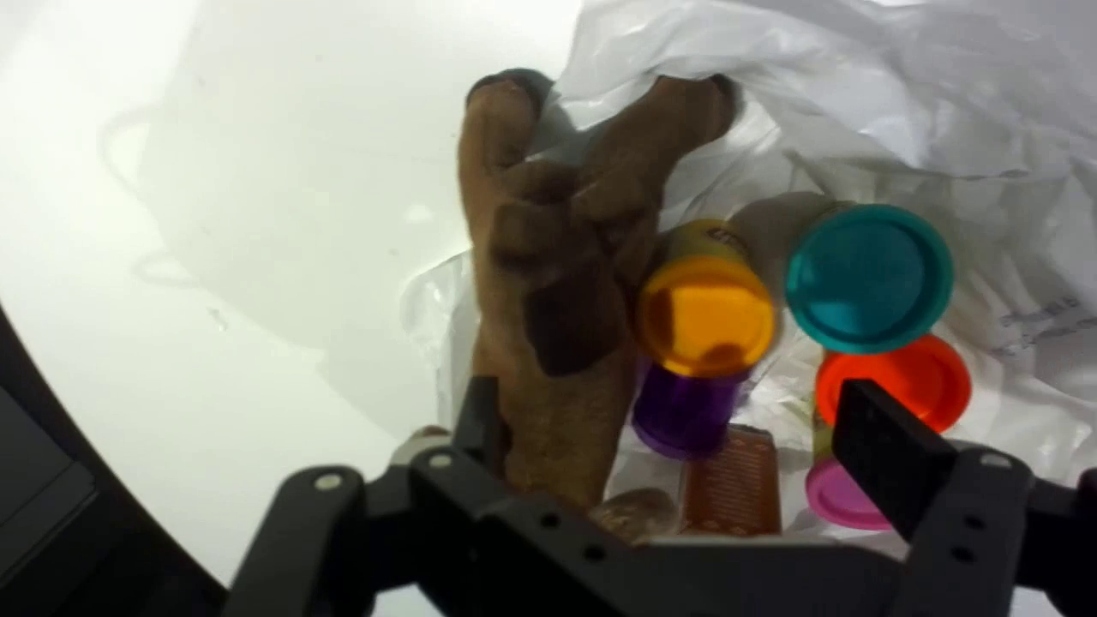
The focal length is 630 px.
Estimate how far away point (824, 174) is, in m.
0.24
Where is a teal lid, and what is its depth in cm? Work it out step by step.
Location: (870, 264)
Edges: (836, 214), (902, 345)
Size in the image = √((902 - 836)² + (345 - 214)²) = 147 px
True size ≈ 5.0 cm
Depth = focal length × true size / size in the image = 630 × 5.0 / 147 = 21.4 cm
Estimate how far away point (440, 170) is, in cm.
28.9
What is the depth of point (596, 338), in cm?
20.1
